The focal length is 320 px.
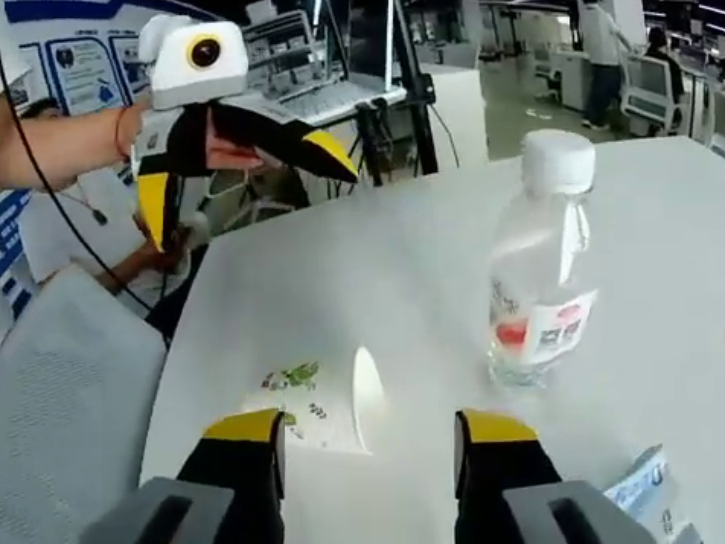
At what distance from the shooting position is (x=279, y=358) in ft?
0.933

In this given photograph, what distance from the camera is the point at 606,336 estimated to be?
0.693 ft

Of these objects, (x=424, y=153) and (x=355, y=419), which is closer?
(x=355, y=419)

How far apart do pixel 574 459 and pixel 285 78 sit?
14.772 ft

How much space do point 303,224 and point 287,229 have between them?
0.027m

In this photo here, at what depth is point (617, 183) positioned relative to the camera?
1.233 feet

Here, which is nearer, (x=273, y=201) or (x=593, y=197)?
(x=593, y=197)

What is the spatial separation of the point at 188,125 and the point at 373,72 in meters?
0.332

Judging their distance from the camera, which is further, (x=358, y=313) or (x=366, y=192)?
(x=366, y=192)

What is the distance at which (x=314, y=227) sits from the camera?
1.496ft

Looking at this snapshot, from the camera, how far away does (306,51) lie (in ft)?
11.575

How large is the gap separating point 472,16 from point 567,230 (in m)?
5.153

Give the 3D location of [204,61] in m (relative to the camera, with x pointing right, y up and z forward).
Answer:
(-0.112, 0.149, 0.171)

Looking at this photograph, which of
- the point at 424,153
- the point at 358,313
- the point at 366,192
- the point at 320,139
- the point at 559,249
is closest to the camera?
the point at 559,249

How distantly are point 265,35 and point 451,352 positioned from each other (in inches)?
184.42

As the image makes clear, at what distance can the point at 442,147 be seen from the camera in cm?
174.4

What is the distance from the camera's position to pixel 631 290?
9.22 inches

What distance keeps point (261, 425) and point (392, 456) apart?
14.0 centimetres

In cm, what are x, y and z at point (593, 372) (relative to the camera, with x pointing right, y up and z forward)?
(17.9, -7.9, 19.3)

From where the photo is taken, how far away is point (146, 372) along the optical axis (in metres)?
0.293

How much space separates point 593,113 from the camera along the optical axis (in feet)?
7.709

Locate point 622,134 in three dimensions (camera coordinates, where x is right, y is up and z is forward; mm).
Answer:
(2585, 1355, 2189)

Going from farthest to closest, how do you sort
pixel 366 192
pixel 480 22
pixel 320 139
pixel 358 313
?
pixel 480 22, pixel 366 192, pixel 358 313, pixel 320 139
